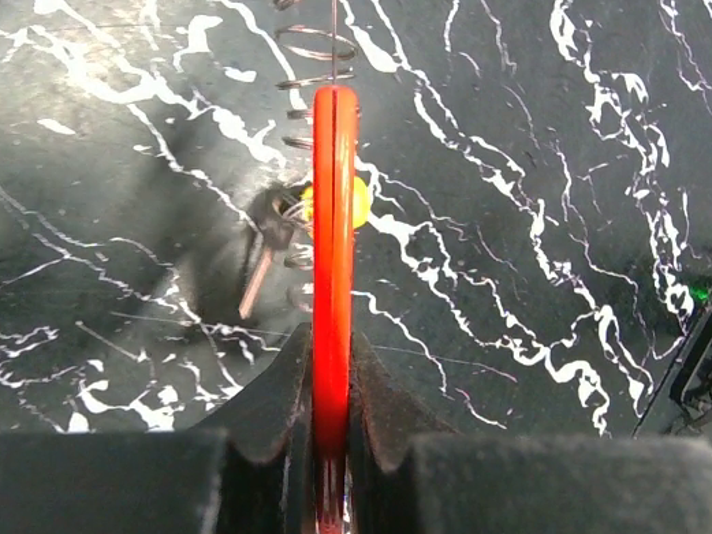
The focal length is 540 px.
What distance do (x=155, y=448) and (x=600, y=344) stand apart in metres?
0.38

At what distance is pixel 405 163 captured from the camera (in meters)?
0.25

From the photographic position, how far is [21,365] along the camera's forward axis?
18.2 cm

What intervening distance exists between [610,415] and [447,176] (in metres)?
0.23

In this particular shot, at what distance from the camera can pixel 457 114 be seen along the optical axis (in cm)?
26.6

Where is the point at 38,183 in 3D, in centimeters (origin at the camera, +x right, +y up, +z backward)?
(-10.7, 2.8, -17.6)

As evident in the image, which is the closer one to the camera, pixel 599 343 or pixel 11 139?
pixel 11 139

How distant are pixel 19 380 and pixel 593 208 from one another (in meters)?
0.32

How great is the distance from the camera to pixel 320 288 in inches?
3.45

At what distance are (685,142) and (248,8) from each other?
0.32 m

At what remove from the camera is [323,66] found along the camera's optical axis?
22.4 centimetres

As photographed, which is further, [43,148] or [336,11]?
[336,11]

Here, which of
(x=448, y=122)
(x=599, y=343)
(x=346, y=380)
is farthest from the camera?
(x=599, y=343)

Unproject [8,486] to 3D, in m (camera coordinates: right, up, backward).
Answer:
(-0.021, -0.013, -0.031)

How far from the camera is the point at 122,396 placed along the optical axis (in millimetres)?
202

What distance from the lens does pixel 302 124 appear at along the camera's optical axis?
224 millimetres

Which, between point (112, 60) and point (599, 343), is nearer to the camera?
point (112, 60)

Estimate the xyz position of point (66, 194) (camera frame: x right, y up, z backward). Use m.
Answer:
(-0.100, 0.025, -0.181)

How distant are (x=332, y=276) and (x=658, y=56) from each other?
352 millimetres

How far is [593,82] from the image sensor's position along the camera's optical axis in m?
0.32

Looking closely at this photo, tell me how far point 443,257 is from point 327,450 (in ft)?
0.63

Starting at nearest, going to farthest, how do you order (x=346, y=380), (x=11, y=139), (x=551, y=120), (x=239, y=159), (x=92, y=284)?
(x=346, y=380) → (x=11, y=139) → (x=92, y=284) → (x=239, y=159) → (x=551, y=120)

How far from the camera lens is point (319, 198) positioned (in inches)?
3.23
